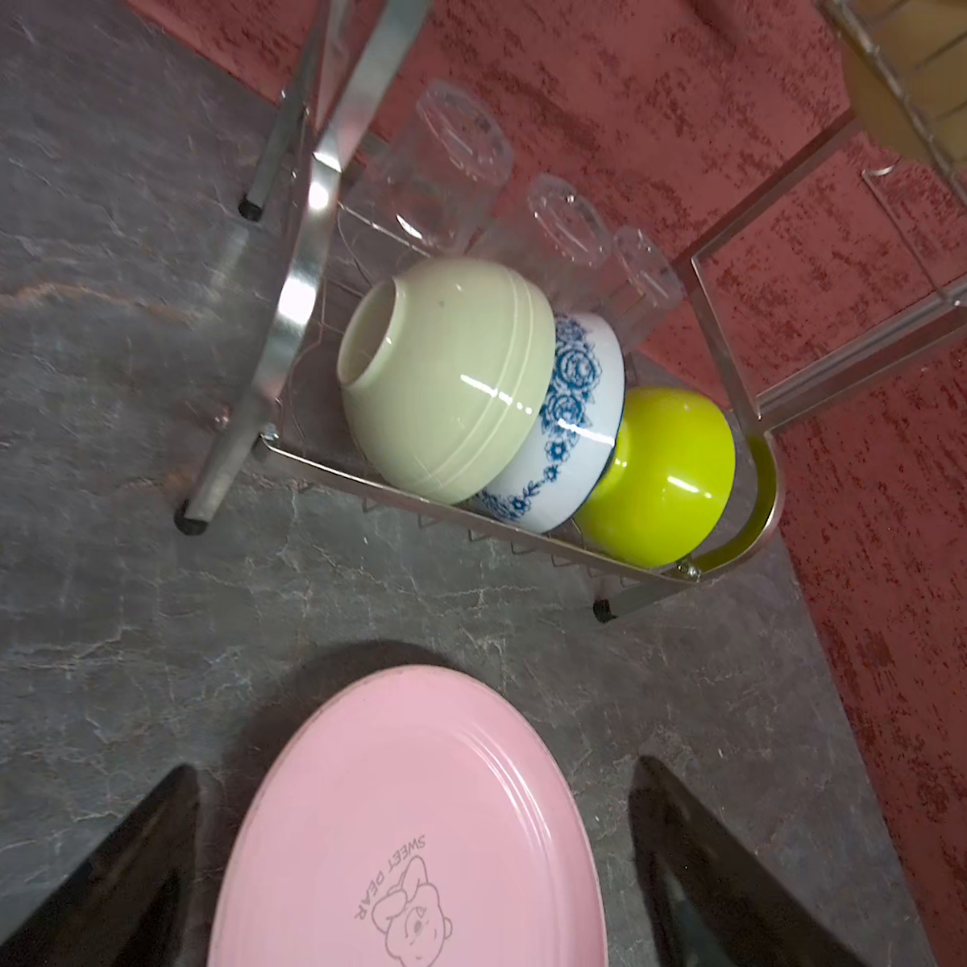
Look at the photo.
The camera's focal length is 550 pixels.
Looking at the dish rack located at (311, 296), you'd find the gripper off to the right in this shot.
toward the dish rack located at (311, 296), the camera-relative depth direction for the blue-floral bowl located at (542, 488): closer
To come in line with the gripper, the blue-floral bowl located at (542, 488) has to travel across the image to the left.
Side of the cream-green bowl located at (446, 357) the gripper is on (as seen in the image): left
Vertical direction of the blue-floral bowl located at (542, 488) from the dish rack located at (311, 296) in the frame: down
